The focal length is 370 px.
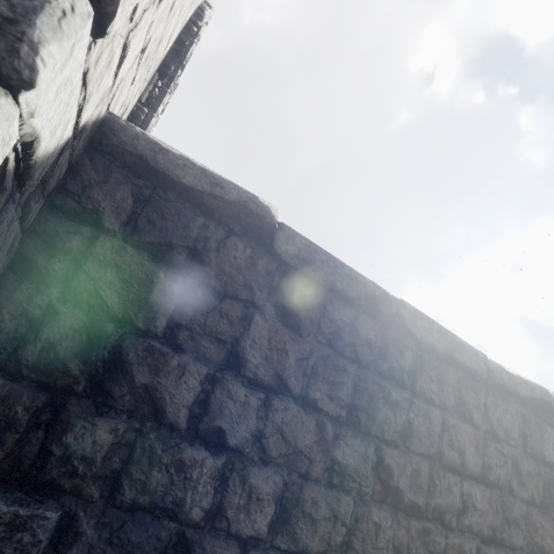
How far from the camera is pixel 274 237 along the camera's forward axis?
2.52 meters

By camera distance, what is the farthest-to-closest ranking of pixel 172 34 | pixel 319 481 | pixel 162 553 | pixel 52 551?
pixel 172 34 → pixel 319 481 → pixel 162 553 → pixel 52 551

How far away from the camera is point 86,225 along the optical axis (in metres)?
1.90

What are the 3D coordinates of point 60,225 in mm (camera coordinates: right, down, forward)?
(-1105, -258, 1835)

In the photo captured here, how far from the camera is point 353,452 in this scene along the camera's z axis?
2551mm

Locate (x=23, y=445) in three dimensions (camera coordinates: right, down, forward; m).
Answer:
(-1.13, 0.76, 1.56)

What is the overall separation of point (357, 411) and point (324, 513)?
0.68m

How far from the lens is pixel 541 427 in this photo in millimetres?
3895

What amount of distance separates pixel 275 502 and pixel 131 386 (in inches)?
43.9

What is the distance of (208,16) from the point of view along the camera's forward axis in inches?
188

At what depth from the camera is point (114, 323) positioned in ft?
6.16

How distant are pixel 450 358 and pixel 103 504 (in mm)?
2837

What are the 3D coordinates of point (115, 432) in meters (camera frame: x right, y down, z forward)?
(-0.81, 0.78, 1.77)

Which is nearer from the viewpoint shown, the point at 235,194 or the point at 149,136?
the point at 149,136

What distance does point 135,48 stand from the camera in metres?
1.89

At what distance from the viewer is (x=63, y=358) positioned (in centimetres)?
172

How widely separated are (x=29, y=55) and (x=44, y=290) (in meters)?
1.22

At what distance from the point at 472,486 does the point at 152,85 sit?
14.2ft

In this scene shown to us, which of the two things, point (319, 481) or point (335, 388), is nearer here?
point (319, 481)

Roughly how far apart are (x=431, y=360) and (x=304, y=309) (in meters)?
1.35

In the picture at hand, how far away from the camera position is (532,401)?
383 centimetres

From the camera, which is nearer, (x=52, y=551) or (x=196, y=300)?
(x=52, y=551)

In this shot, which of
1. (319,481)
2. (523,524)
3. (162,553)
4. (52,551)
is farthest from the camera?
(523,524)
